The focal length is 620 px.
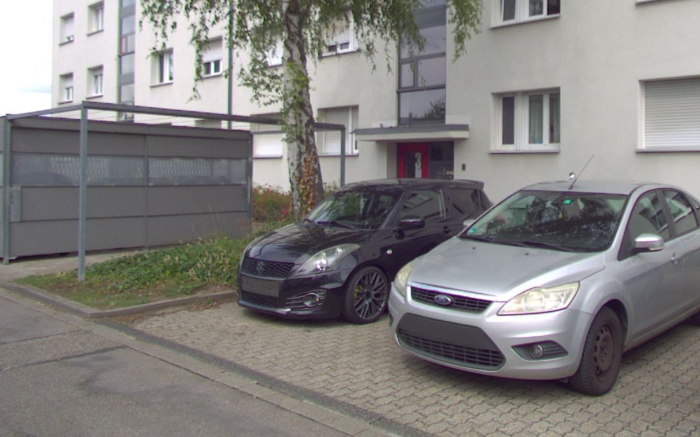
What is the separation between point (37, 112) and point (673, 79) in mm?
10459

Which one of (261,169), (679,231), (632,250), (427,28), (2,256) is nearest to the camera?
(632,250)

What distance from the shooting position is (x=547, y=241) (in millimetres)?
4888

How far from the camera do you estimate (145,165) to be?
39.8 feet

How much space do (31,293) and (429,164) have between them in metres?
9.47

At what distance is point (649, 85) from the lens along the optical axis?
1106 centimetres

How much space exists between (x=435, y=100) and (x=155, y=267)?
1066 centimetres

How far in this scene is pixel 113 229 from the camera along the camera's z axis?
466 inches

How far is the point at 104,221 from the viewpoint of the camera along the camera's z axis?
11.7m

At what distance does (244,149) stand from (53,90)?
2339 centimetres

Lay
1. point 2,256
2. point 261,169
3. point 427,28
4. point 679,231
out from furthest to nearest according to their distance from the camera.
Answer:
point 261,169 → point 427,28 → point 2,256 → point 679,231

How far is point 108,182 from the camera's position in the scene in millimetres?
11742

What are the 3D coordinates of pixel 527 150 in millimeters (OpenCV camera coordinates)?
(3867, -1414, 13165)

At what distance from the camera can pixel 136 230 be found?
39.8ft

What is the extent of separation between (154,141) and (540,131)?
786 cm

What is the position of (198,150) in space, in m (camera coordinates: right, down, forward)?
(-2.95, -1.33, 12.82)

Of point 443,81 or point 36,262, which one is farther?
point 443,81

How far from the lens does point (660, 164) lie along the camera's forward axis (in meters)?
10.8

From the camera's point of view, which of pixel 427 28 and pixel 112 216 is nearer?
pixel 112 216

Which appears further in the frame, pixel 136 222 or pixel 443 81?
pixel 443 81

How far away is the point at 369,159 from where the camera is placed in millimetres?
16408

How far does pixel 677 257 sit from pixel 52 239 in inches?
387

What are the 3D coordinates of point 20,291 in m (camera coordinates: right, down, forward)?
(-4.01, 0.84, 8.46)
